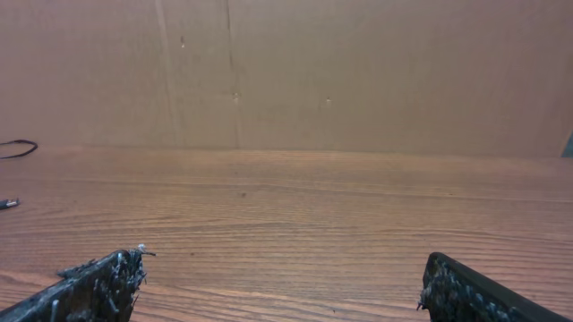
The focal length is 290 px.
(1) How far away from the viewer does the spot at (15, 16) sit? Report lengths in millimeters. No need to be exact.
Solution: about 596 mm
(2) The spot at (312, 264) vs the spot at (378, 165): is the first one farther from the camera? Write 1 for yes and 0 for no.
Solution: 0
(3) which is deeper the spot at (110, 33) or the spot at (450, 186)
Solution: the spot at (110, 33)
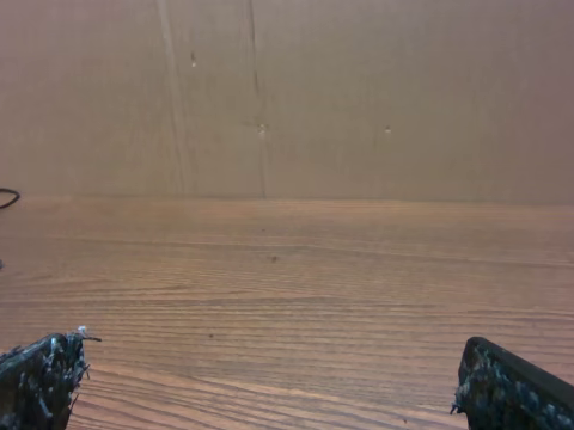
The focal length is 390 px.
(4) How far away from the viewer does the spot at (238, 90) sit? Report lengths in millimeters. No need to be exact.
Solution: about 595 mm
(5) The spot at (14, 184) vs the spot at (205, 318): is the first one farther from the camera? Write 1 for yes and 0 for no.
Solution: 1
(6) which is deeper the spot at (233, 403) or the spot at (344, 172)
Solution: the spot at (344, 172)
